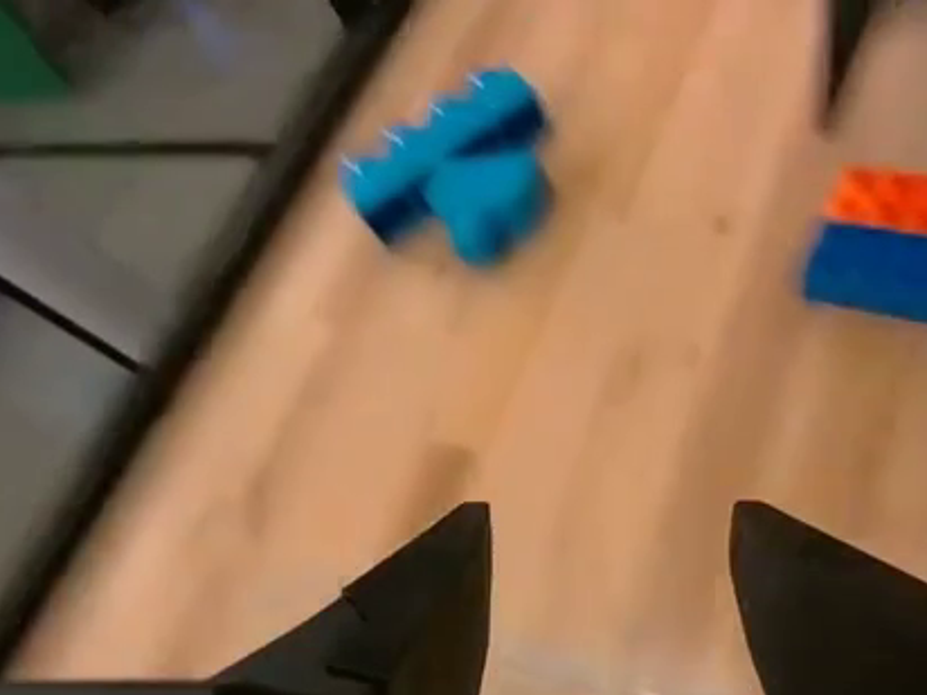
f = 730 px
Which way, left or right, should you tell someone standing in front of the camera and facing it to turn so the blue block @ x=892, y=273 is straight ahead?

Left.

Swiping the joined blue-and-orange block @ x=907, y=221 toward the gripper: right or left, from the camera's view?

Left.

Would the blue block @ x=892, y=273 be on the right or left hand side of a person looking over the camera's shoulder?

Right.

